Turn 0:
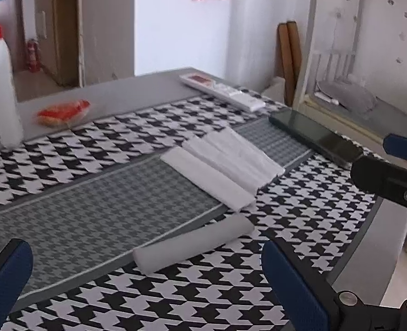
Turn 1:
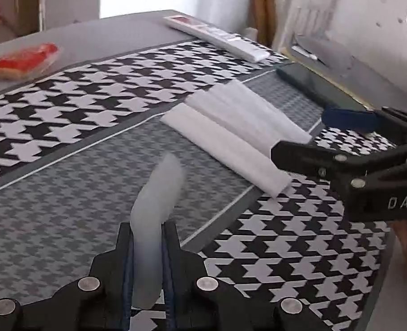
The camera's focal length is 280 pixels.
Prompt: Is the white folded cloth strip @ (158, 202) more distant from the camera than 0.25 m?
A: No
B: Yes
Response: A

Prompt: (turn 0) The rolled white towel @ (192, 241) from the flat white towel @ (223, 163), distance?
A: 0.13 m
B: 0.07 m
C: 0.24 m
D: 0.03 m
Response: A

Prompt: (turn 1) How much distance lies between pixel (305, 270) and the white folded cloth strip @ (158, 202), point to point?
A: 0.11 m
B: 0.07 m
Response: A

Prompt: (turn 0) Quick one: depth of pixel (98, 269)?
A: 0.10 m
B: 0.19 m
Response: B

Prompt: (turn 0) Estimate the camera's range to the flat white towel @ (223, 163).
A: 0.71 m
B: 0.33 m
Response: B

